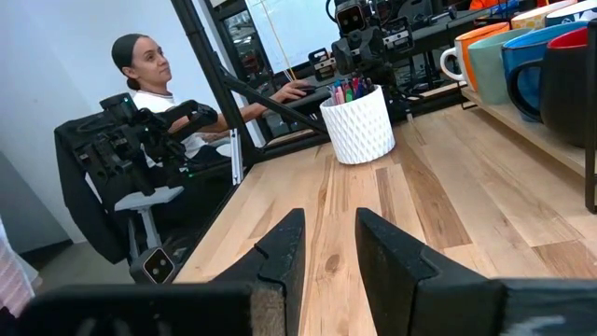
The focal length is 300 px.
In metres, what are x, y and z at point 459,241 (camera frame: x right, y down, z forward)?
(0.165, 0.076, 0.322)

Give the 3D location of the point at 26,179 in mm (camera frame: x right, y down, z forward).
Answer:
(-2326, 82, 2520)

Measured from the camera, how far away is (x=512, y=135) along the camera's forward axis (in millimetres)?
476

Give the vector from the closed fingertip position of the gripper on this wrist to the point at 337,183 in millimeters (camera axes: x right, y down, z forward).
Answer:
(48, 6, 437)

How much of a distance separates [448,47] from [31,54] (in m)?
2.769

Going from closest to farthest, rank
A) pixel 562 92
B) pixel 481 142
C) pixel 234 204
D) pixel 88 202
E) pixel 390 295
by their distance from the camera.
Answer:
1. pixel 390 295
2. pixel 562 92
3. pixel 481 142
4. pixel 234 204
5. pixel 88 202

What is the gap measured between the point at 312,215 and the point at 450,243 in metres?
0.211

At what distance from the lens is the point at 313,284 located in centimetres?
34.3

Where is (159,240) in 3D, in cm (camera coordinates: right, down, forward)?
(-60.2, 29.2, 125.4)

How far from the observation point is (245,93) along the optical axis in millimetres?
747

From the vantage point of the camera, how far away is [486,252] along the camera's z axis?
29.7 cm

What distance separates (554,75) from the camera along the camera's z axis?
0.303 metres

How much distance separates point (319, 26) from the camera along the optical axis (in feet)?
10.057

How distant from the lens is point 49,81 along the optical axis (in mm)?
2260

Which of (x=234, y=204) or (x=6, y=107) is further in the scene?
(x=6, y=107)

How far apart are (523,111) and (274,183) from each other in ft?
1.465

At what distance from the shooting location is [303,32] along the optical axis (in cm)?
312.7

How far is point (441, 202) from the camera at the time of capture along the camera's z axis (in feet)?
1.289

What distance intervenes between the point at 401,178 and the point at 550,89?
22.0 centimetres

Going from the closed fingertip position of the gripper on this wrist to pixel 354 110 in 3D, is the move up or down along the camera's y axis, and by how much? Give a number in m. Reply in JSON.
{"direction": "up", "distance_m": 0.121}

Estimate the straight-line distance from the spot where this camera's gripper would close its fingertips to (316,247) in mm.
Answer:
304

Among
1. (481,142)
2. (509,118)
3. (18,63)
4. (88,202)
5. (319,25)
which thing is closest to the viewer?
(509,118)

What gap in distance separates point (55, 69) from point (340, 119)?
8.697ft

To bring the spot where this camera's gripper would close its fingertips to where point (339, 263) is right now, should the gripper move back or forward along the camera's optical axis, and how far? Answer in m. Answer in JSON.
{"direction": "forward", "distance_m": 0.249}

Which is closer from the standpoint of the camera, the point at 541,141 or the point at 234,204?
the point at 541,141

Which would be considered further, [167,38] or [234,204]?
[167,38]

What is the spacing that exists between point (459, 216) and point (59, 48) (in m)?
2.882
